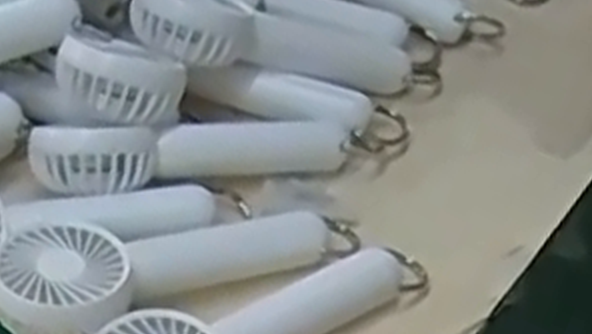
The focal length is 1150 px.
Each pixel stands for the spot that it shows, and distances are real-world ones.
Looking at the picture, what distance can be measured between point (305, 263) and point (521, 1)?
24.9 centimetres

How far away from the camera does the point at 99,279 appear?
0.463 m

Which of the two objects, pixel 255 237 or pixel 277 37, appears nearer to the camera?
pixel 255 237

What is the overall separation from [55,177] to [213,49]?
9.4cm

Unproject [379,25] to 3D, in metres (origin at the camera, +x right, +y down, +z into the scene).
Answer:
(0.043, -0.074, 0.613)

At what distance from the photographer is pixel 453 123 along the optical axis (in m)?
0.595

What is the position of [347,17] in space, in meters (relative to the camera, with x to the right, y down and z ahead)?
(0.026, -0.078, 0.610)

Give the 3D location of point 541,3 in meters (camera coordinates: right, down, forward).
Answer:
(0.139, -0.093, 0.673)

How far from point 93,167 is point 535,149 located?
0.221 meters

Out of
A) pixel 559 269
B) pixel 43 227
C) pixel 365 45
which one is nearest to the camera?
pixel 43 227

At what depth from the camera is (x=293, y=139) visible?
551 mm

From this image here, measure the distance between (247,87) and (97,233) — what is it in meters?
0.132

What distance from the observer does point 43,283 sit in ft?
1.485

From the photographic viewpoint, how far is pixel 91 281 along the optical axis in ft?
1.509

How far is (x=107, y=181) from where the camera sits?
512 millimetres

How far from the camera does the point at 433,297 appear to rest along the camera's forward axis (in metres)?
0.510

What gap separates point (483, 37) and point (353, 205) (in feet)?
0.495

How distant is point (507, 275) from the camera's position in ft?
1.717

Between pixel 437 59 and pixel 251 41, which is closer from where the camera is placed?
pixel 251 41

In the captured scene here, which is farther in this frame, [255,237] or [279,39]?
[279,39]

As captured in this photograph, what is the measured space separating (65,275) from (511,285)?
19.8cm

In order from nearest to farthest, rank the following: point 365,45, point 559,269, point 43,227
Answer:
1. point 43,227
2. point 559,269
3. point 365,45

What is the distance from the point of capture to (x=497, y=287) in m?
0.519
